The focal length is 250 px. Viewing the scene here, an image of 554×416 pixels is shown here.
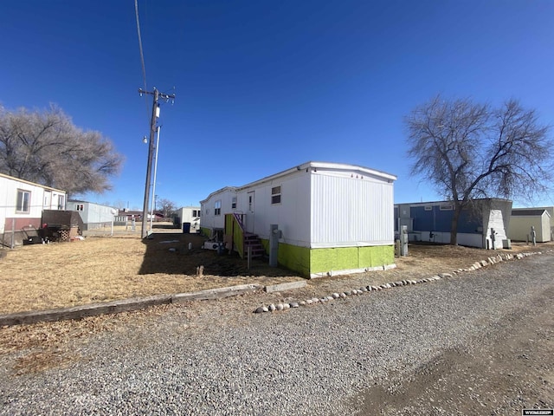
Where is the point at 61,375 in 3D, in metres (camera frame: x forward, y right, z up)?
(2.50, -2.12, -1.65)

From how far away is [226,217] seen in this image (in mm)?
11852

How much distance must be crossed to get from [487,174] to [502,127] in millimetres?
2743

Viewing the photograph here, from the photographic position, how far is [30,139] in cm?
2131

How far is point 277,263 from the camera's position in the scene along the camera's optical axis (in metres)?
8.23

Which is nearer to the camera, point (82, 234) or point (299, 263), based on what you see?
point (299, 263)

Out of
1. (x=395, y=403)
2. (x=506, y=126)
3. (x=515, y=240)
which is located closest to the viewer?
(x=395, y=403)

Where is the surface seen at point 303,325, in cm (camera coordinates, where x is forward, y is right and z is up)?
(388, 40, -179)

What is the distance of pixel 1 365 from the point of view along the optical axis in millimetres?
2652

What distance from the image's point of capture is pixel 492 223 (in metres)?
15.7

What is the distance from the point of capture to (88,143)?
78.7 feet

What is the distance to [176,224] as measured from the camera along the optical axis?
122ft

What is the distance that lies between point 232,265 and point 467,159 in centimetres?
1536

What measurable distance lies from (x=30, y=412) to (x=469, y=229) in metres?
20.0

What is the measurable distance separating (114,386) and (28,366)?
3.69 feet

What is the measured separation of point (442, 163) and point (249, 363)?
17776 millimetres

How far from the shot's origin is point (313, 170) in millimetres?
6977

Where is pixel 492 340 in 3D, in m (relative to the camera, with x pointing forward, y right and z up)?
(3.52, 2.98, -1.83)

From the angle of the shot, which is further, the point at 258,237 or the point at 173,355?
the point at 258,237

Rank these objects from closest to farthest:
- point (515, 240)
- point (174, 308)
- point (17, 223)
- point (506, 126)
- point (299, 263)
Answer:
point (174, 308) < point (299, 263) < point (17, 223) < point (506, 126) < point (515, 240)

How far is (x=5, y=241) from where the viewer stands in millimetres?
11367

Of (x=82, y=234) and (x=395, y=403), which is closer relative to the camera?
(x=395, y=403)

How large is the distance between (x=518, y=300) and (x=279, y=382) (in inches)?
234
